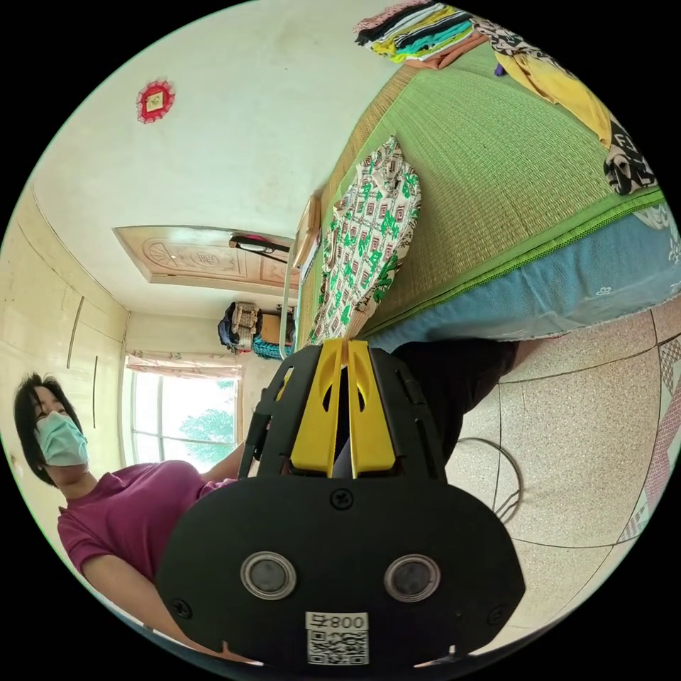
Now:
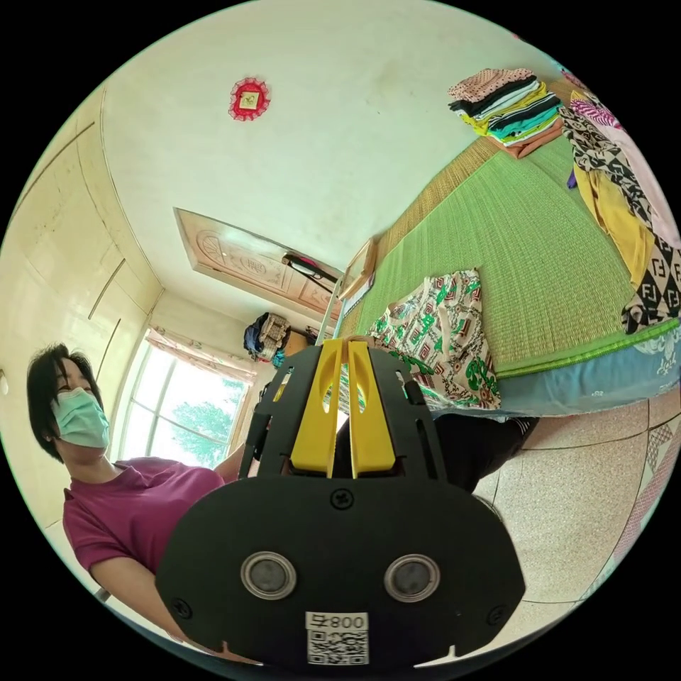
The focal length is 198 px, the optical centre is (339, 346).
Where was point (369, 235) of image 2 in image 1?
[310, 193]
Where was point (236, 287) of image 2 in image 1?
[196, 286]
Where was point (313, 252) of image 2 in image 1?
[257, 226]
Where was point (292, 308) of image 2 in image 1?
[257, 291]
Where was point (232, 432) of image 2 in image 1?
[235, 430]
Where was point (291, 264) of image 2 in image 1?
[239, 245]
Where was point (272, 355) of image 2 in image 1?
[250, 343]
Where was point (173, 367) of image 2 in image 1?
[161, 385]
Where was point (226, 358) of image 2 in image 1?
[208, 360]
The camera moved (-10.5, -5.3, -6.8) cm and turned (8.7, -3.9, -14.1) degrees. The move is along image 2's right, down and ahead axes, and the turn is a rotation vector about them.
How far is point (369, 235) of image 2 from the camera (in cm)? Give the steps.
Match in image 1: (310, 193)
Lens distortion: too large to triangulate
Estimated depth ~ 131.8 cm
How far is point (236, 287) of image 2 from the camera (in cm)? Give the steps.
Match in image 1: (196, 286)
Lens distortion: too large to triangulate
Estimated depth ~ 241.9 cm
